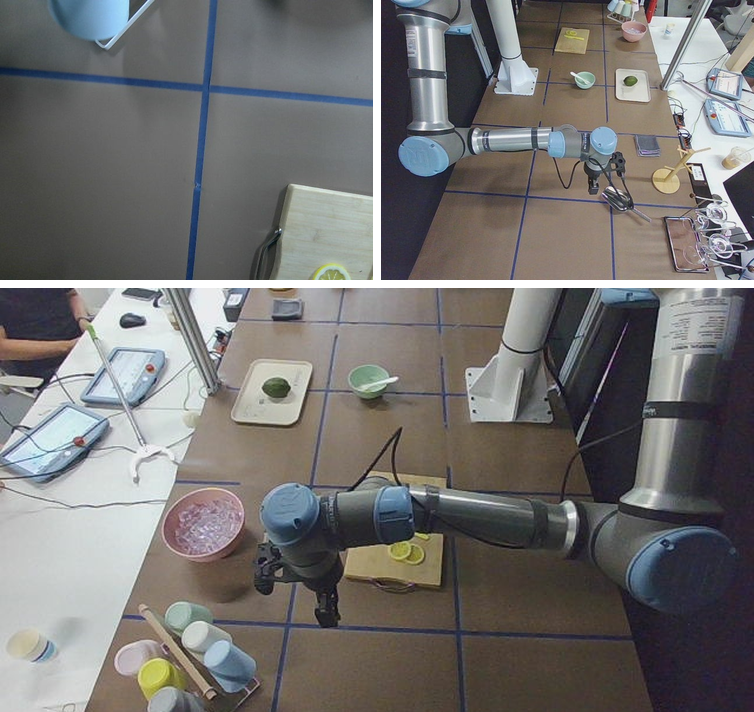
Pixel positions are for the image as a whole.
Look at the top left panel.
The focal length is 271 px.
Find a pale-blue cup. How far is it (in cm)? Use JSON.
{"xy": [91, 18], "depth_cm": 24.2}
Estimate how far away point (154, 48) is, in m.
0.358
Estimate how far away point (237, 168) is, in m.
0.378
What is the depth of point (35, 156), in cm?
36.7
